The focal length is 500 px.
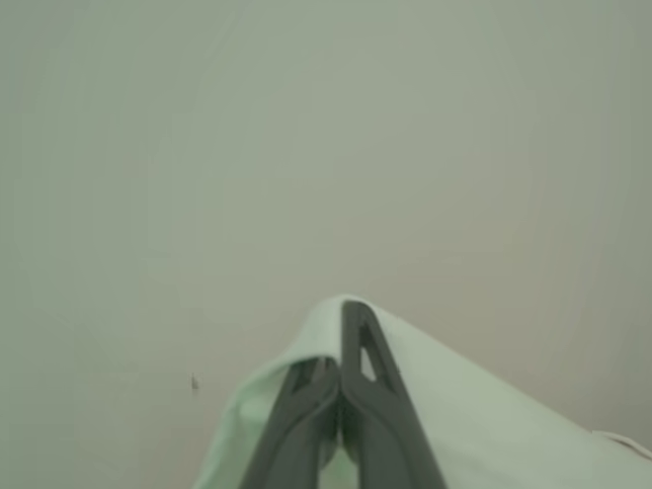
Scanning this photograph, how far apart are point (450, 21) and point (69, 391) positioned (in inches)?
14.19

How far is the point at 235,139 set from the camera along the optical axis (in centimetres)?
32.4

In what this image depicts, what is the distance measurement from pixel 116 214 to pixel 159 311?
6.8cm

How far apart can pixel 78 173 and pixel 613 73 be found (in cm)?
40.5

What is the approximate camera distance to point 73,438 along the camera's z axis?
31.9cm

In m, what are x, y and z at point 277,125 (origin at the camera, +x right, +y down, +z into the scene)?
(-0.031, -0.077, 0.332)

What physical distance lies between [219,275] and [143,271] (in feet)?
0.159

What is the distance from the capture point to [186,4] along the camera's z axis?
0.308 meters

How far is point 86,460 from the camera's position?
32.4 cm

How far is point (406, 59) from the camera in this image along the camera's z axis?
0.354 metres

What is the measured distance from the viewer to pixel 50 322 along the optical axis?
0.304 m

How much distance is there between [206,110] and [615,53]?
1.069ft

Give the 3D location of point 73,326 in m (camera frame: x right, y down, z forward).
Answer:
(-0.160, 0.052, 0.310)

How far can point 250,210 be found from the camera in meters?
0.335

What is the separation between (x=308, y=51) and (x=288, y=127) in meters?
0.049

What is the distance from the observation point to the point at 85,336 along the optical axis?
31.3cm

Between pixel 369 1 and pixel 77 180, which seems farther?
pixel 369 1

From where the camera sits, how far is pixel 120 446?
13.01 inches

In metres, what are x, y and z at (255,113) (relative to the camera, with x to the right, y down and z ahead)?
(-0.044, -0.082, 0.325)

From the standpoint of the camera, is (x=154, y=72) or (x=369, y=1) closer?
(x=154, y=72)
